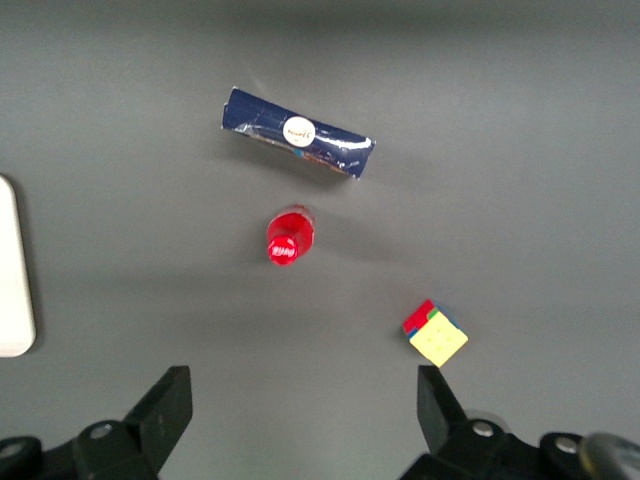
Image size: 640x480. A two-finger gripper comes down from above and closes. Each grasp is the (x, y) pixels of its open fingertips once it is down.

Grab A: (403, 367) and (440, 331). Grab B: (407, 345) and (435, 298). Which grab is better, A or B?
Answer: B

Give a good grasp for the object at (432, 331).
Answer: [[402, 339], [461, 321]]

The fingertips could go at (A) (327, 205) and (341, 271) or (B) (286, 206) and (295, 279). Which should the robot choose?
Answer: B

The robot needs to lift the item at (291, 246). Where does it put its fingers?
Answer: [[251, 245], [321, 239]]

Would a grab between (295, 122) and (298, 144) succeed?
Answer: No

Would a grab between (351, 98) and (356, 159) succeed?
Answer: No

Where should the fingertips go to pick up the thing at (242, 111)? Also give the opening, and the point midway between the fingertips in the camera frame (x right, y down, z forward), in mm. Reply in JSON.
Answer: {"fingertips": [[290, 159], [308, 108]], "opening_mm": 57, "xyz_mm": [-27, -115, 417]}

